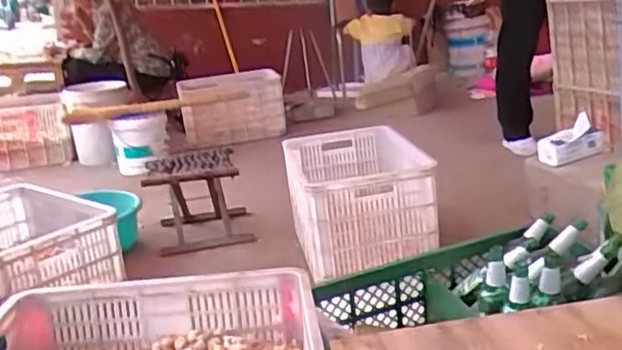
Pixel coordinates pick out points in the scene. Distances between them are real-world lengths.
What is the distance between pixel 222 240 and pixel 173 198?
0.645 ft

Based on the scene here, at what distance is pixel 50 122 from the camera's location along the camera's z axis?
8.431ft

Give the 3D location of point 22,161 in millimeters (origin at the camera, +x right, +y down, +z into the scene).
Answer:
(-1158, -56, 2637)

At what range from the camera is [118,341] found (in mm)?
1149

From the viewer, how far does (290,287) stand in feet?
3.764

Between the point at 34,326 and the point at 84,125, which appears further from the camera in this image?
the point at 84,125

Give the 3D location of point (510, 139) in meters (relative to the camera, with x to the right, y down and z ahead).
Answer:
(0.738, -0.132, 2.431)

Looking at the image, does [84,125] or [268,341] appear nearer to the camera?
[268,341]

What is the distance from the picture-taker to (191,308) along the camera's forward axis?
1136 mm

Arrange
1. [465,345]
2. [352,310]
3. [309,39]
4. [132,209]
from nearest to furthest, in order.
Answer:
[465,345], [352,310], [132,209], [309,39]

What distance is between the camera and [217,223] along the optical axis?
6.773 feet

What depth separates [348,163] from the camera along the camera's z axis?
6.562ft

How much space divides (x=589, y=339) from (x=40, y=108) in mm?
2342

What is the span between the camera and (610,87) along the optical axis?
2.046 m

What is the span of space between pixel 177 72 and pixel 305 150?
3.592 ft

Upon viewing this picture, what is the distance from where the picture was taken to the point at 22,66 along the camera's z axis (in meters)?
2.676

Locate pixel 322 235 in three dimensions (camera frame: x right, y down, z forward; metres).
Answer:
(0.028, 0.152, 1.639)

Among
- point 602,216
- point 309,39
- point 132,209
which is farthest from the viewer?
point 309,39

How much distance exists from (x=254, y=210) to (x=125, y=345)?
97.8 cm

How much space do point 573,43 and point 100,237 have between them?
1581 millimetres

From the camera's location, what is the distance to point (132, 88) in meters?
2.624

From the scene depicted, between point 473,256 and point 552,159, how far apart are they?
572 mm
